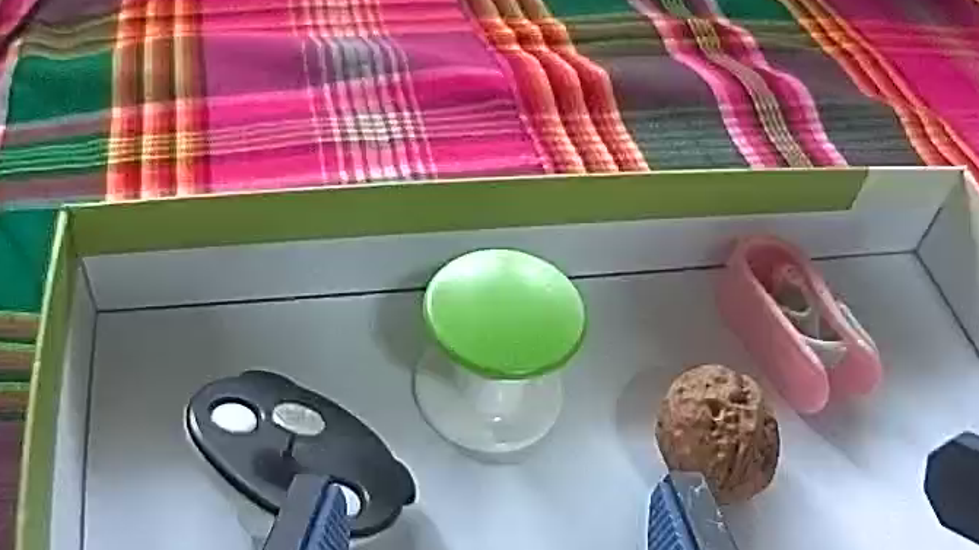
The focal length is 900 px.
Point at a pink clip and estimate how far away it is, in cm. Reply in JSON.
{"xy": [800, 334], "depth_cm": 20.7}
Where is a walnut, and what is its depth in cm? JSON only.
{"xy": [718, 426], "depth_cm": 17.9}
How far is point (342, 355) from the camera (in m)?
0.207
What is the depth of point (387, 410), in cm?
19.8
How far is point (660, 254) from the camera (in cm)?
23.1
